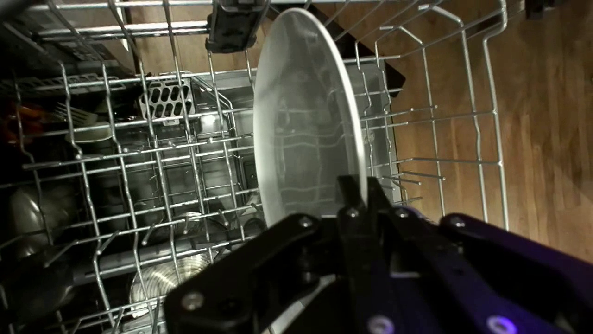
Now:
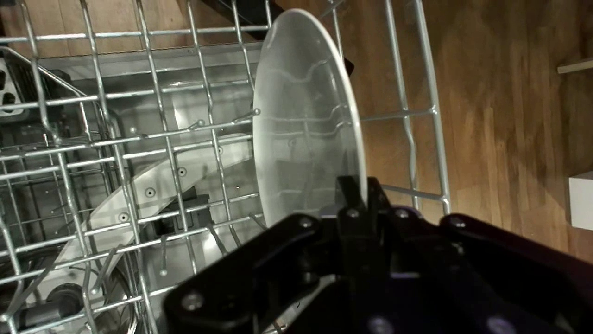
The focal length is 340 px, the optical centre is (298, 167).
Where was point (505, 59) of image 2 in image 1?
[541, 70]
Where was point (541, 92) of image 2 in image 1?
[576, 100]
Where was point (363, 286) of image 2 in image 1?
on the gripper
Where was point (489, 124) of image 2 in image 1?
[526, 129]
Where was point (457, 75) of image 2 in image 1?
[495, 85]
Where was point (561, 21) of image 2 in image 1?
out of view
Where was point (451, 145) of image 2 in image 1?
[489, 148]
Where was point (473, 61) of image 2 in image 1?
[511, 72]
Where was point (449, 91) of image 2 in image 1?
[488, 99]
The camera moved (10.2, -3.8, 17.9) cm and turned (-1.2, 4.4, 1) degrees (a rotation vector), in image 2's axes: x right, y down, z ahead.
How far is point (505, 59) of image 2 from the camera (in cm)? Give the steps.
Match in image 1: (541, 70)
Lens distortion: small
With the camera's turn undone = (541, 70) rotated by (1.2, -4.4, -1) degrees = (503, 63)
Shift in y = 63 - 59 = 4 px, too small to triangulate
Estimated depth: about 124.0 cm
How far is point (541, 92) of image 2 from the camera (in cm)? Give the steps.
Match in image 1: (576, 100)
Lens distortion: small
With the camera's turn undone = (576, 100) rotated by (1.2, -4.4, -1) degrees = (535, 92)
Shift in x = 535 - 541 = -6 px, too small to triangulate
Estimated depth: about 131.6 cm
